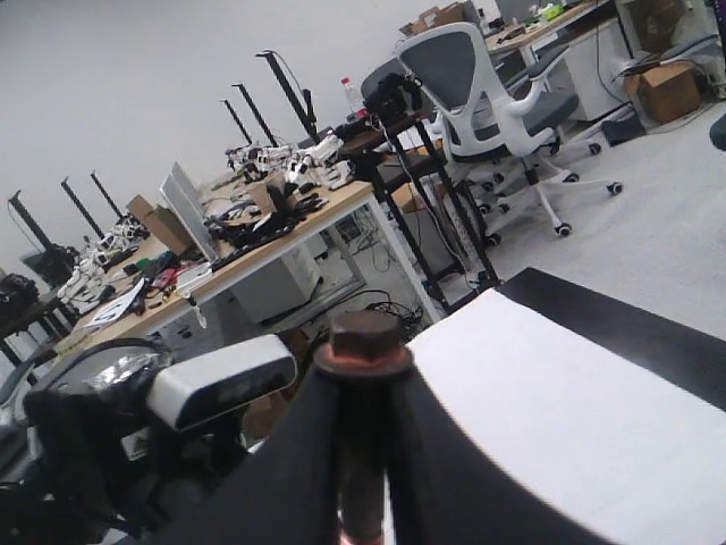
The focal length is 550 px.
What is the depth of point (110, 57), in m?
4.286
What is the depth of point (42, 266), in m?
3.014
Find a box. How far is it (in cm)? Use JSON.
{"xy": [664, 91], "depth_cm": 308.1}
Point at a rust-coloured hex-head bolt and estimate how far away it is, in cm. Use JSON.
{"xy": [366, 335], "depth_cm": 10.3}
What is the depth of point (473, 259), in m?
2.621
